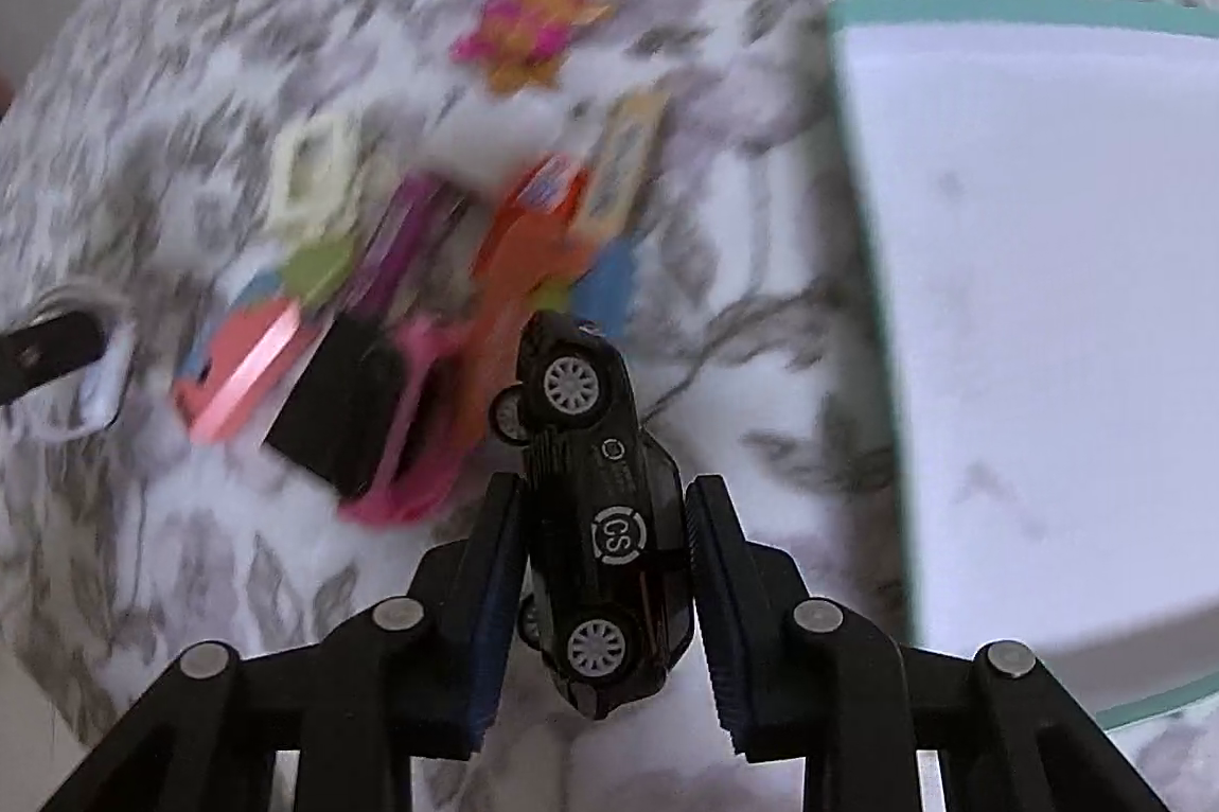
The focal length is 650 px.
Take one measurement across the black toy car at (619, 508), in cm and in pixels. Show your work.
Real size ≈ 2.7 cm
Edge pixels: (530, 521), (681, 500)
Apparent size = √((681 - 530)² + (521 - 500)²) = 152 px
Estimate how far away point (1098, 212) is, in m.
0.174
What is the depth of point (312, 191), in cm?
24.0
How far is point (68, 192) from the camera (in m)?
0.360
